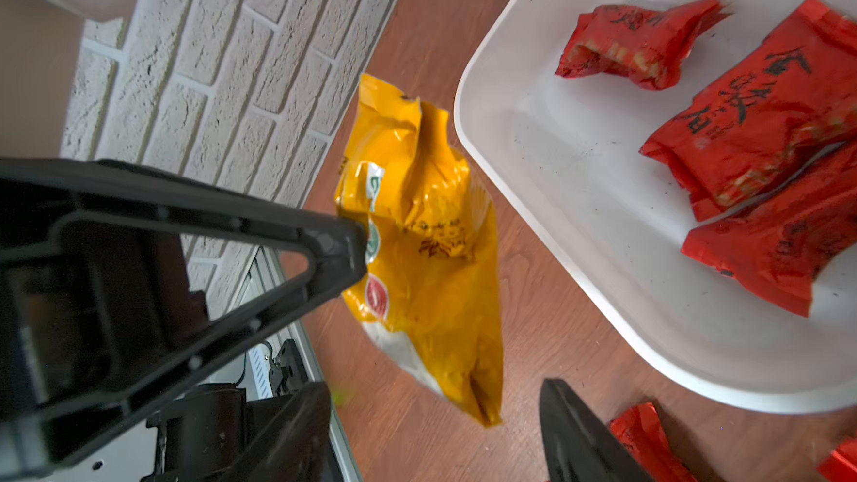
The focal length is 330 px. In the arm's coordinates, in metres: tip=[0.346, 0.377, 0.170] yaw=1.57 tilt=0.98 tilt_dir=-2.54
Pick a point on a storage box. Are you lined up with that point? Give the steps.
Storage box: at (565, 211)
Where the gripper would land if lowered vertically: (597, 358)
Offset right in the image ≈ -0.008 m
Offset up in the image ≈ 0.093 m
Image right, in the arm's axes = (cos(yaw), sin(yaw)) = (cos(1.57), sin(1.57)) = (0.001, 1.000)
Image up, in the arm's axes = (-sin(yaw), cos(yaw)) = (-1.000, 0.001)
Move = offset right · image right + offset up · image up = -0.008 · (0.001, 1.000) + 0.093 · (-1.000, 0.001) = (-0.093, -0.008) m
Target = tip + move = (0.346, 0.377) + (-0.093, -0.008) = (0.253, 0.369) m
Distance to move = √((-0.093)² + (-0.008)²) = 0.093 m
Lined up (within 0.02 m)? 0.093 ≥ 0.02, so no
